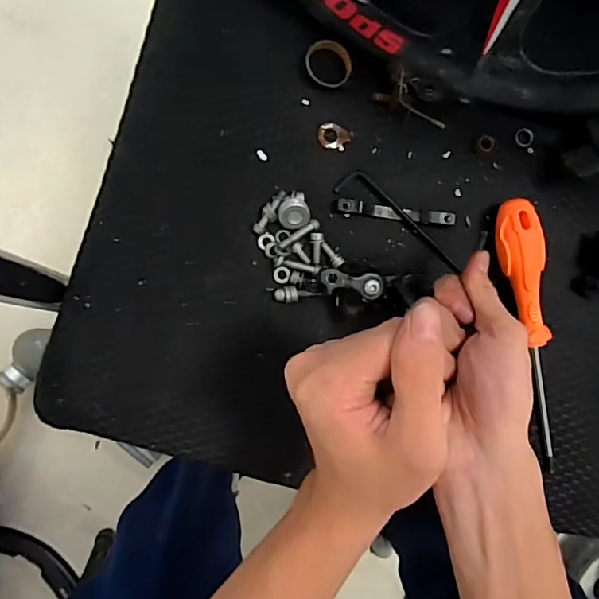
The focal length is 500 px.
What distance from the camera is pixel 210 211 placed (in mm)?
342

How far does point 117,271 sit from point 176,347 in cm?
6.3

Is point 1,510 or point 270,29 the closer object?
point 270,29

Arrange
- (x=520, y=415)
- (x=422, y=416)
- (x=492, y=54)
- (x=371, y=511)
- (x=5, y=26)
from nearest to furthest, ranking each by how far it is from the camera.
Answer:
(x=422, y=416)
(x=371, y=511)
(x=520, y=415)
(x=492, y=54)
(x=5, y=26)

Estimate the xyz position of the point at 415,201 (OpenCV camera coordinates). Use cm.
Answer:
(8.7, -7.3, 35.7)

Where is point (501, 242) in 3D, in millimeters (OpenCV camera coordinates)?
(146, -42, 342)

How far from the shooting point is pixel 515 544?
0.253m

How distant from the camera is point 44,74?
0.848 m

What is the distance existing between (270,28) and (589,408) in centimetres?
36.2

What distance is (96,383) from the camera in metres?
0.339

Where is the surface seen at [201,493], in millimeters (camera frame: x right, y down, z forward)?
(-83, 168, 451)

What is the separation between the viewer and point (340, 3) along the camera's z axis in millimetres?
327

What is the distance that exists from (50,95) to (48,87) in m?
0.011

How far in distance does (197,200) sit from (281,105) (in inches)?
3.48

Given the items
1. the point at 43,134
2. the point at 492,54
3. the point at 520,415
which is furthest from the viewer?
the point at 43,134

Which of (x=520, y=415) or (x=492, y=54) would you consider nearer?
(x=520, y=415)

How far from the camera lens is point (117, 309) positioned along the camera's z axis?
33.8 cm

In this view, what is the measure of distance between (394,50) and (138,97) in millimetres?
181

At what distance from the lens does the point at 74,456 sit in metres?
0.810

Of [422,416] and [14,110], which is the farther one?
[14,110]

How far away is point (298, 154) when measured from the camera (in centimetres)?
34.6

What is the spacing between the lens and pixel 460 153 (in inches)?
14.07

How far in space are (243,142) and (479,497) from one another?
0.865ft
